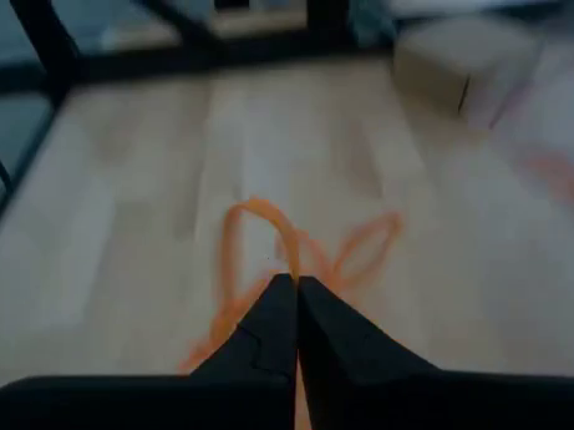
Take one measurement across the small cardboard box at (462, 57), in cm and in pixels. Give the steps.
True span ≈ 13.2 cm
Edge pixels: (406, 31), (519, 84)
Span in pixels = √((519 − 406)² + (84 − 31)²) = 125 px
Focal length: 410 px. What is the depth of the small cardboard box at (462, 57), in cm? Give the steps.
Distance from the camera = focal length × true span / span in pixels = 410 × 13.2 / 125 = 43.3 cm
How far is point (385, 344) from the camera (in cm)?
6.7
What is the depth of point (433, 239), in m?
0.33
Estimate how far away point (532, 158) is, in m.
0.37
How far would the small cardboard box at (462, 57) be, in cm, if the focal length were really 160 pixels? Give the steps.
Distance from the camera = focal length × true span / span in pixels = 160 × 13.2 / 125 = 16.9 cm
